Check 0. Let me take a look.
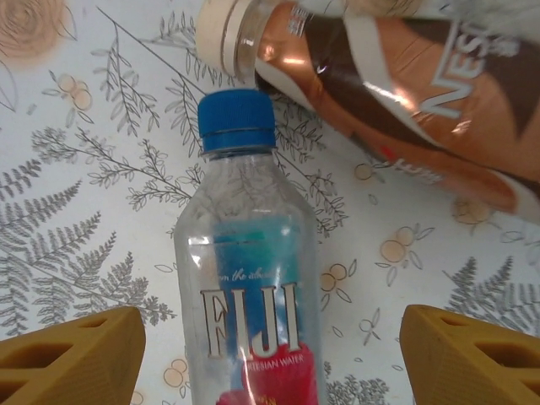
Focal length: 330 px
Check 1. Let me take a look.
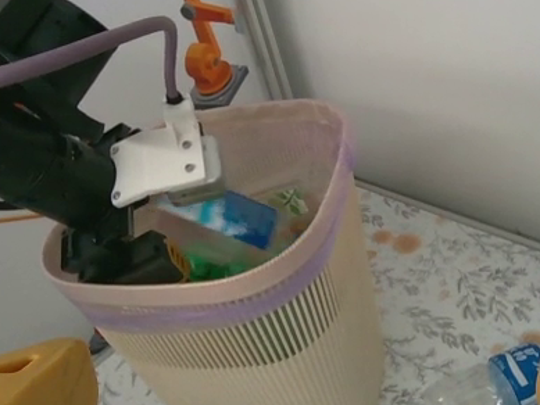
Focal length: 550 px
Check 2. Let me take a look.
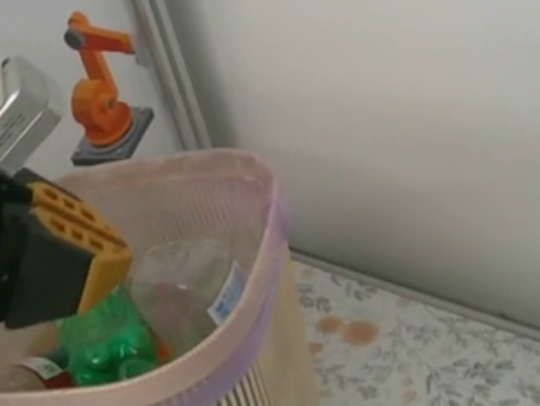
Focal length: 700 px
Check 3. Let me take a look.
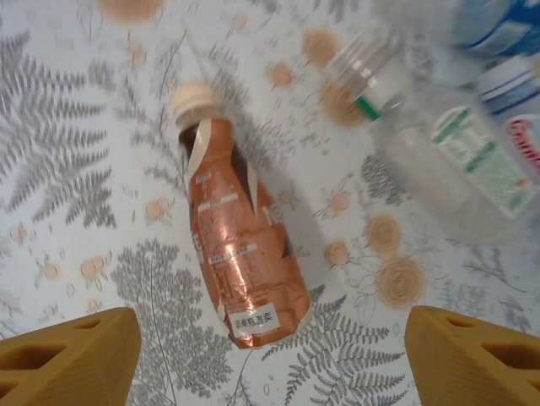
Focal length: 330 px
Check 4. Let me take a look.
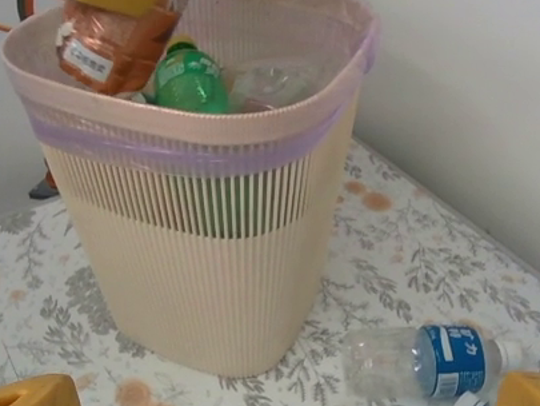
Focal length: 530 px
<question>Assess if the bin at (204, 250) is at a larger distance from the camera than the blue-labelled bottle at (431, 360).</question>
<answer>No</answer>
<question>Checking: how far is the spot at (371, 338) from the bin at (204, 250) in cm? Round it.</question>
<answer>Approx. 21 centimeters</answer>
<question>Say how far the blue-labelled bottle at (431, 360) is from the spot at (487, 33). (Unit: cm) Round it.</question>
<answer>Approx. 40 centimeters</answer>
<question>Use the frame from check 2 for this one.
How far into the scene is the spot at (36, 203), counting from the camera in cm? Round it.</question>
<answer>Approx. 36 centimeters</answer>
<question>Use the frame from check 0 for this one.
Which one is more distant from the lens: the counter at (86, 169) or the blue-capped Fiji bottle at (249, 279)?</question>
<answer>The counter</answer>
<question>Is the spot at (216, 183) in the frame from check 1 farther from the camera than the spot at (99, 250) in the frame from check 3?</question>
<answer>Yes</answer>
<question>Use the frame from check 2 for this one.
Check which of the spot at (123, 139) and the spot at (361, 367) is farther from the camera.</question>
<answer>The spot at (123, 139)</answer>
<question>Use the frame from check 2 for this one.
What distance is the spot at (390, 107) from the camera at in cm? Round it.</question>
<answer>Approx. 74 centimeters</answer>
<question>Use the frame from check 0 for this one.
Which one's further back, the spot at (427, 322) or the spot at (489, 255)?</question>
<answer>The spot at (489, 255)</answer>
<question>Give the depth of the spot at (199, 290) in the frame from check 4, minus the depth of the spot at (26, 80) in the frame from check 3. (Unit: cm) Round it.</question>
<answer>20 centimeters</answer>
